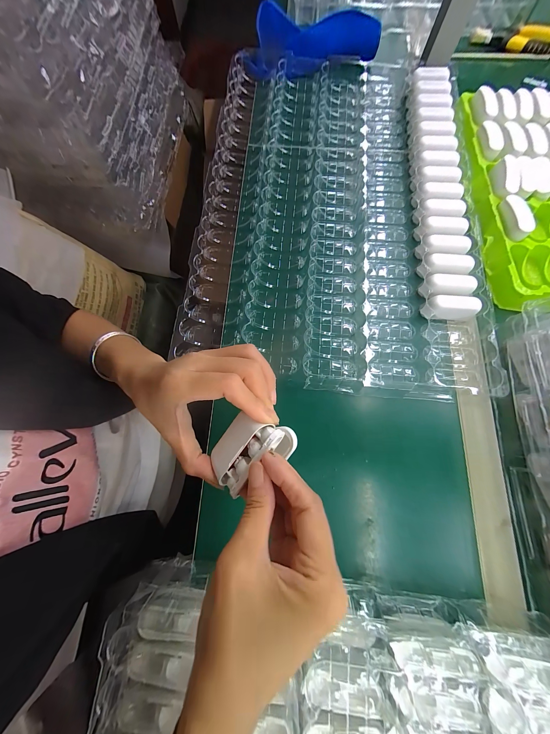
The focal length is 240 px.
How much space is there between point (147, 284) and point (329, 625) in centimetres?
105.8

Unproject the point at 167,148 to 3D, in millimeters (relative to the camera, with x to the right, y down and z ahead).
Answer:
(-347, -703, 773)

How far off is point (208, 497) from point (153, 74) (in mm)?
1114

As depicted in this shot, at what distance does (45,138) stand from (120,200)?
0.569 ft

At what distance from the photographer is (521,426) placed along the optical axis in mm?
289

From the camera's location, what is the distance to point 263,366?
19.3 cm

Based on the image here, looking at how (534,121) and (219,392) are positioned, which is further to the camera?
(534,121)

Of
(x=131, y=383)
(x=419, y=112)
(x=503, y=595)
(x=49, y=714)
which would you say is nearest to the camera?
(x=131, y=383)

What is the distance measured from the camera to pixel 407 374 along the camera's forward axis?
299 millimetres

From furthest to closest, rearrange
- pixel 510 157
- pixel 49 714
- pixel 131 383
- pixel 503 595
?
pixel 49 714 > pixel 510 157 > pixel 503 595 > pixel 131 383

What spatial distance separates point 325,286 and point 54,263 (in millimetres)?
648

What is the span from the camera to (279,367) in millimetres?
303

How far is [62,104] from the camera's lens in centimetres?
44.7

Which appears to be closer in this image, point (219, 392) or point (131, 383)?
point (219, 392)

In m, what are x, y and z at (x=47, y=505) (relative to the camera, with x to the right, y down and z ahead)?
(-0.188, 0.114, 0.198)

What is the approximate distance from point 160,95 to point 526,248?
104.0cm

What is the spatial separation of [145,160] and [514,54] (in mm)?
867

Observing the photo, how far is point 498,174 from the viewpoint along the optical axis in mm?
346

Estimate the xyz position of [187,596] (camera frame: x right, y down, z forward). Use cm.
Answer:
(-8.5, 22.3, 23.3)

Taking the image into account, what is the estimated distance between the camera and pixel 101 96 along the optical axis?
0.521m

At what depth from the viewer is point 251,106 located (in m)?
0.412

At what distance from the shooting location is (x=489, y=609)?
0.766 feet

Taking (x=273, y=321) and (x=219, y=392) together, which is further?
(x=273, y=321)
